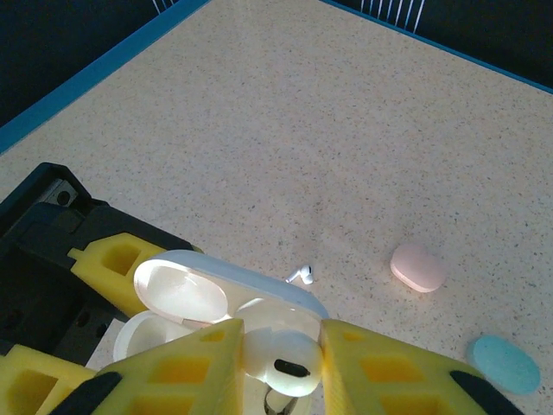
Can you tell how far the speckled beige tabletop seen at x=346, y=130 is from the camera?
Answer: ~19.4 inches.
Between the matte pink case seen at x=417, y=266 and the surface at x=126, y=59, what's closest to the camera?
Answer: The matte pink case seen at x=417, y=266.
What depth would a depth sensor at the camera report for the surface at x=19, y=348?
Answer: ~3.7 inches.
What's the distance to the surface at x=331, y=396 from the camera position?
Answer: ~3.0 inches.
Camera-to-surface at x=327, y=133 range?
Answer: ~19.5 inches.
Which is further into the scene, the surface at x=247, y=76 or the surface at x=297, y=162?
Answer: The surface at x=247, y=76.
